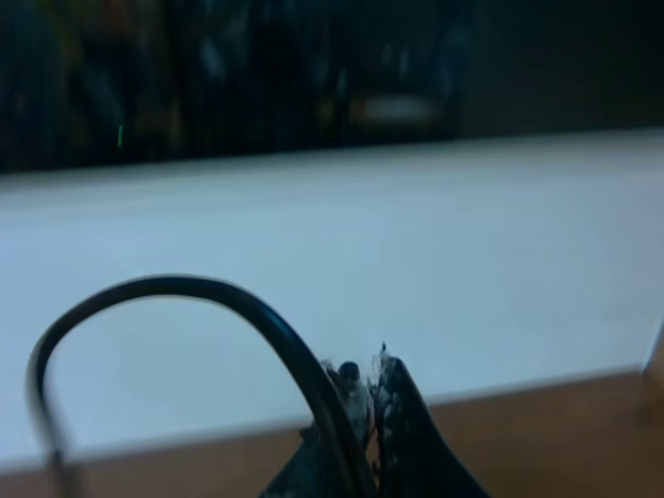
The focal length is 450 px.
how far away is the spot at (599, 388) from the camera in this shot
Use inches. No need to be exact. Depth: 26 in.
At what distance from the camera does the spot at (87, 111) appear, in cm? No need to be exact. The camera is 43 cm from the spot at (87, 111).
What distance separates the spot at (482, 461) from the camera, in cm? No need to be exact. I'd say 58 cm.
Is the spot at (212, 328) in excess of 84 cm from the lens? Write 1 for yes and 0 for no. 0
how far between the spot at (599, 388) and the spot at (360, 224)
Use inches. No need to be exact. Approximately 19 in.
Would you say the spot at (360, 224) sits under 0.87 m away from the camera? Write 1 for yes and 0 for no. 1
